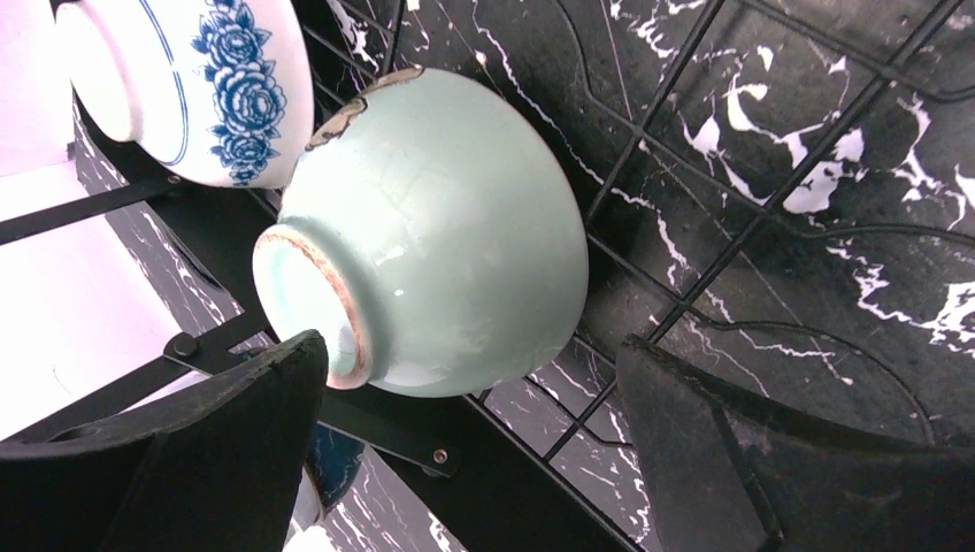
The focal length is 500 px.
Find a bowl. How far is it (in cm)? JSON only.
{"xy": [191, 71], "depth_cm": 17.9}
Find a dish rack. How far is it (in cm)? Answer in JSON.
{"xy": [442, 439], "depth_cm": 20.4}
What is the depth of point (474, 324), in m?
0.139
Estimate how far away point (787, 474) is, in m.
0.068
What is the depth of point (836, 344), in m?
0.144
